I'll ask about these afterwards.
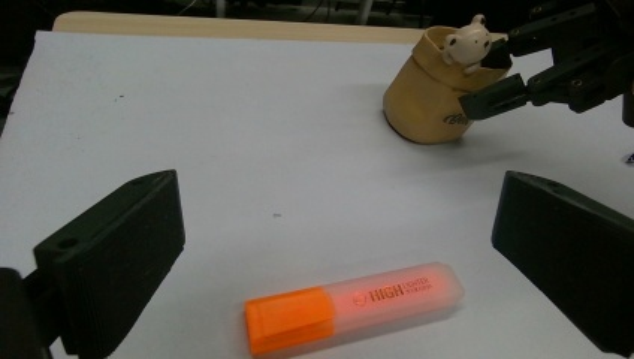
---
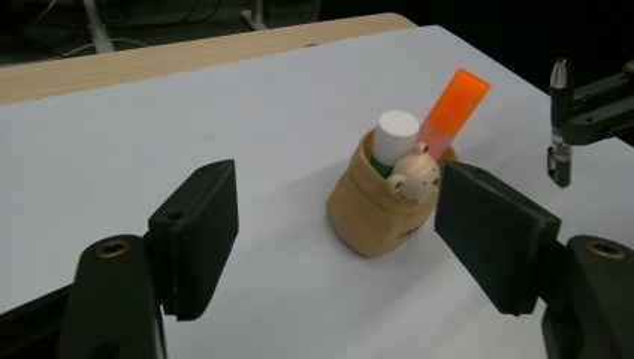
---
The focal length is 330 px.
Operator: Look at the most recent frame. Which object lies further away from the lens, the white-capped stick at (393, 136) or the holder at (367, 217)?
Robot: holder
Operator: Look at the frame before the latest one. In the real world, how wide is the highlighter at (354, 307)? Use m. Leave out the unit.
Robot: 0.024
